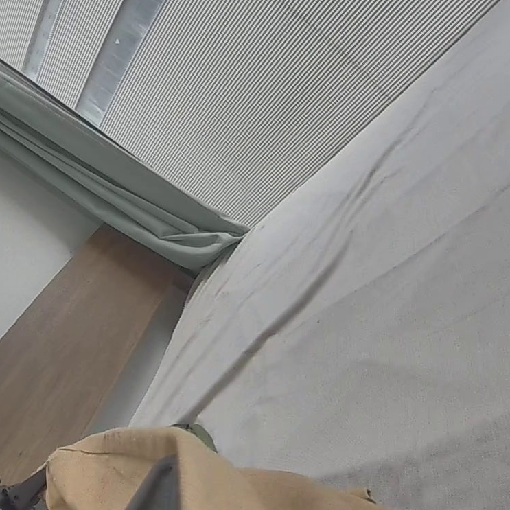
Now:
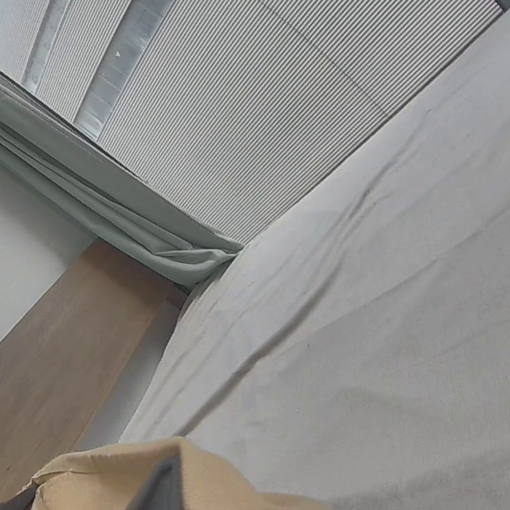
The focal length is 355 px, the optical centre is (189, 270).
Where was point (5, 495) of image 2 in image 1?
[20, 477]
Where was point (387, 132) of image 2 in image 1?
[392, 111]
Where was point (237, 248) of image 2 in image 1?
[243, 230]
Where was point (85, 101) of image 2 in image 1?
[86, 89]
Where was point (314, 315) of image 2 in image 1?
[324, 292]
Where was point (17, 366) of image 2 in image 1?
[27, 352]
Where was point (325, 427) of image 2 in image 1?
[338, 400]
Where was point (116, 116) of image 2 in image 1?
[117, 103]
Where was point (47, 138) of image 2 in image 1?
[50, 125]
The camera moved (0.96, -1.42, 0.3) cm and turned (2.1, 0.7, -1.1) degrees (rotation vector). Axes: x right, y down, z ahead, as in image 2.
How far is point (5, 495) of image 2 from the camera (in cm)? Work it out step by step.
In image 1: (20, 477)
Lens distortion: too large to triangulate
Depth by eye ≈ 80.7 cm
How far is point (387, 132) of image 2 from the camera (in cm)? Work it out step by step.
In image 1: (392, 111)
Lens distortion: too large to triangulate
Depth by eye ≈ 84.9 cm
